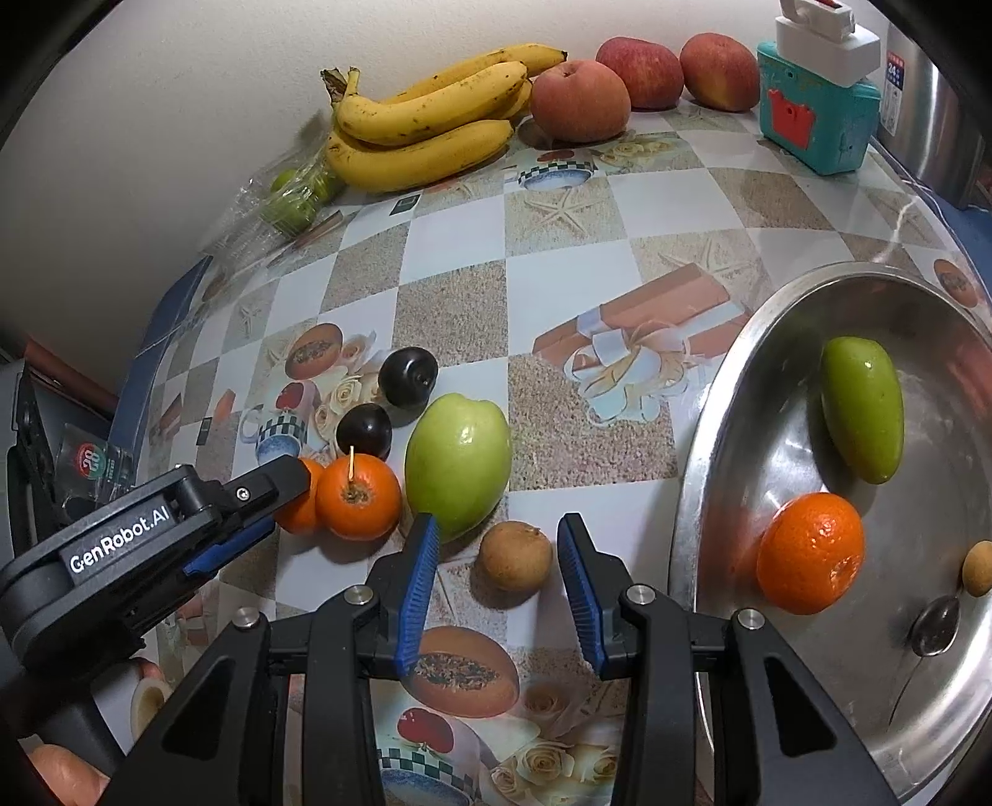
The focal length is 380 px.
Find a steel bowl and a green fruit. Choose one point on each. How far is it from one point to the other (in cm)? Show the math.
Steel bowl: pixel (762, 449), depth ≈ 11.4 cm
Green fruit: pixel (456, 469), depth ≈ 12.2 cm
Difference in the image plane ≈ 11.0 cm
Depth difference = 12.2 − 11.4 = 0.8 cm
Distance = √(difference in the image plane² + depth difference²) = √(11.0² + 0.8²) = 11.0 cm
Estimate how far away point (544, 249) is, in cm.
18.2
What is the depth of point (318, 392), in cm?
20.5
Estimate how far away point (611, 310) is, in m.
0.16
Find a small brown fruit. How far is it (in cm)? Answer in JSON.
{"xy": [514, 552], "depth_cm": 11.8}
